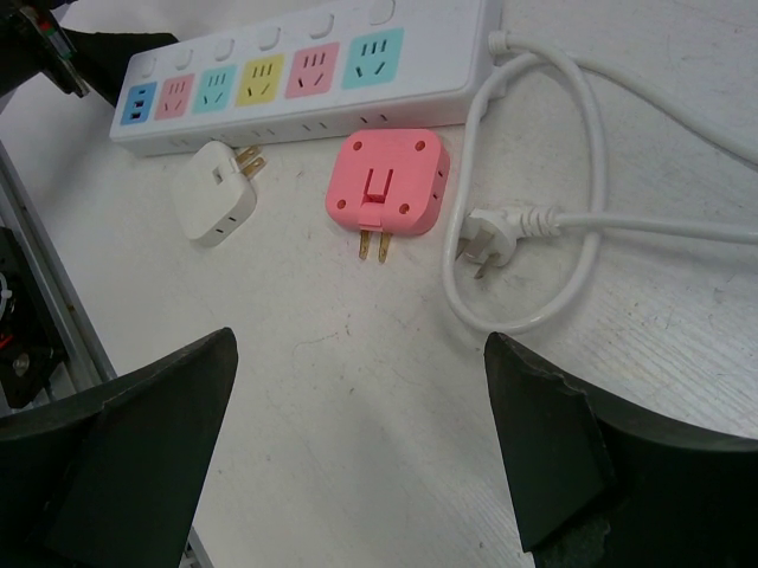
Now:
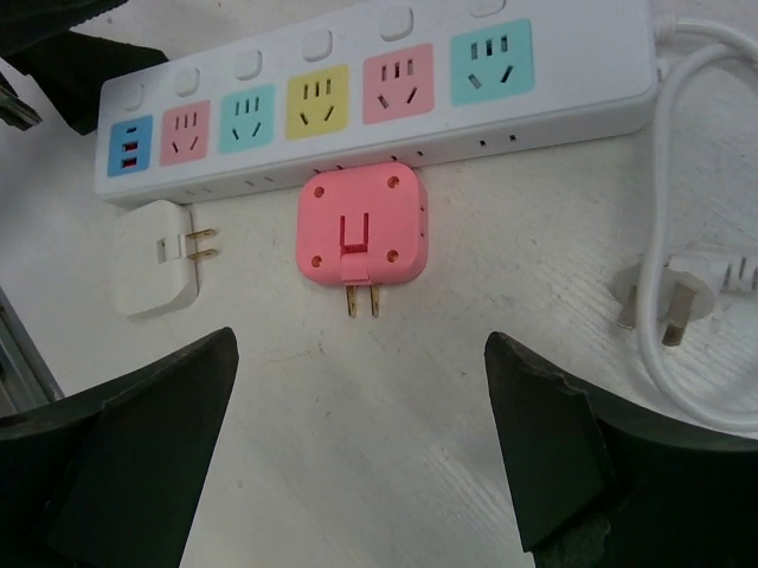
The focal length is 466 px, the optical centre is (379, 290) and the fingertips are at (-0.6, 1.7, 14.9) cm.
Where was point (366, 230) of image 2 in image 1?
[388, 183]
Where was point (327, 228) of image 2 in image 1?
[356, 177]
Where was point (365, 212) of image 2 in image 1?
[390, 168]
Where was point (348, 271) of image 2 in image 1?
[365, 216]
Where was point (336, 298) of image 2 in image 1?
[353, 240]
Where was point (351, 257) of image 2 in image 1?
[370, 205]
